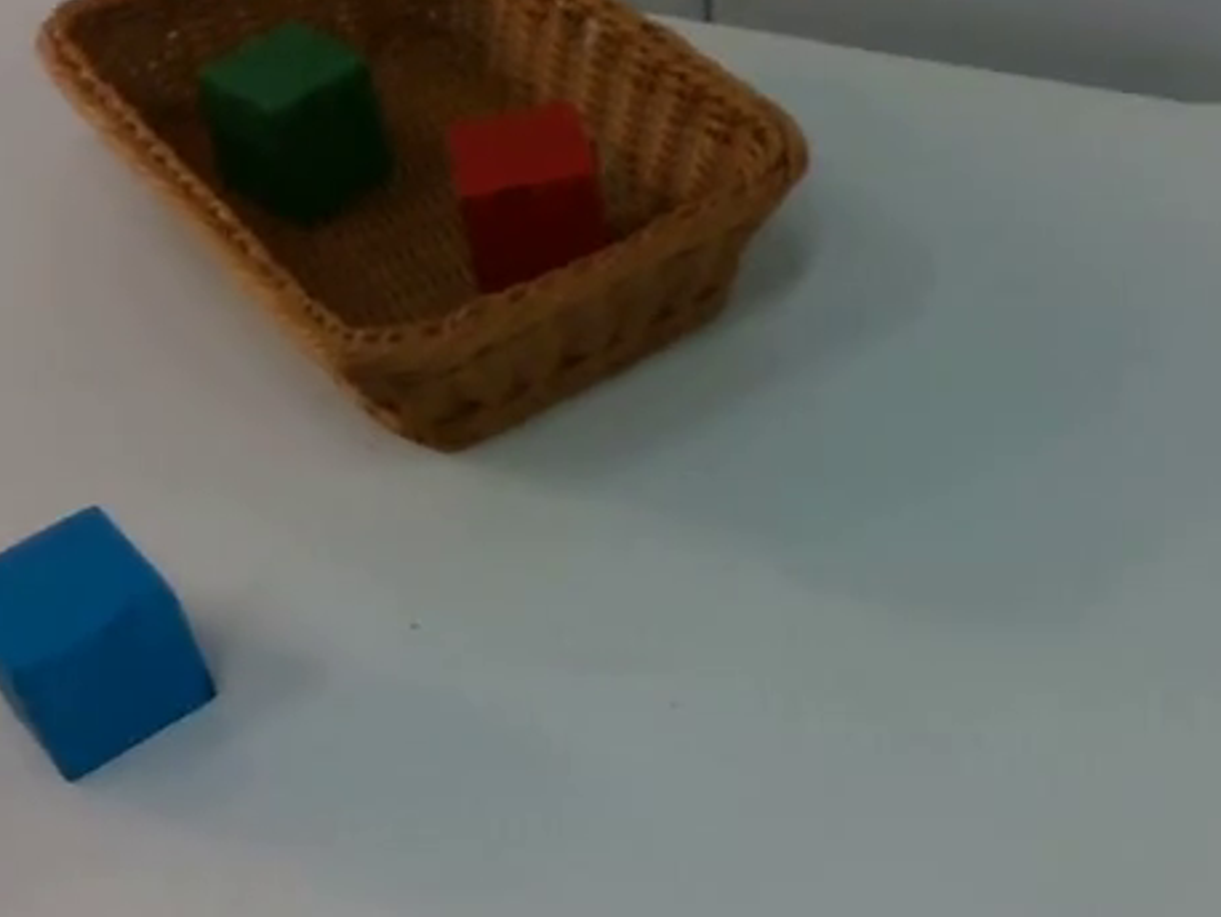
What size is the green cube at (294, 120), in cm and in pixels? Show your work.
Actual span ≈ 7.3 cm
Endpoints: (269, 32), (322, 219)
Span in the image = √((322 − 269)² + (219 − 32)²) = 194 px
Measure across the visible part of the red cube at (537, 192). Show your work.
Actual span ≈ 4.9 cm
Endpoints: (462, 210), (598, 179)
Span in the image = √((598 − 462)² + (210 − 179)²) = 139 px
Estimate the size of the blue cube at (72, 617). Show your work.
Actual span ≈ 6.6 cm
Endpoints: (26, 539), (143, 737)
Span in the image = √((143 − 26)² + (737 − 539)²) = 230 px
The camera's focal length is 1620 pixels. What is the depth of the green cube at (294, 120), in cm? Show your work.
Distance from the camera = focal length × actual span / span in the image = 1620 × 7.3 / 194 = 61.0 cm
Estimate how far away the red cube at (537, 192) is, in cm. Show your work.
Distance from the camera = focal length × actual span / span in the image = 1620 × 4.9 / 139 = 57.1 cm
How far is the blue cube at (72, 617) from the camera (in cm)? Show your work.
Distance from the camera = focal length × actual span / span in the image = 1620 × 6.6 / 230 = 46.5 cm
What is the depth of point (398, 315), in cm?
60.9
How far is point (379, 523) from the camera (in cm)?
55.3
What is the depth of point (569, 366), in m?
0.576
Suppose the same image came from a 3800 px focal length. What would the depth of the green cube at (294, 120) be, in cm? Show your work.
Distance from the camera = focal length × actual span / span in the image = 3800 × 7.3 / 194 = 143.0 cm
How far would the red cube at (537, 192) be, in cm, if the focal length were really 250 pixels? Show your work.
Distance from the camera = focal length × actual span / span in the image = 250 × 4.9 / 139 = 8.8 cm
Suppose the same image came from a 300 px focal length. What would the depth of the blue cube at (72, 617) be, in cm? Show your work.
Distance from the camera = focal length × actual span / span in the image = 300 × 6.6 / 230 = 8.6 cm
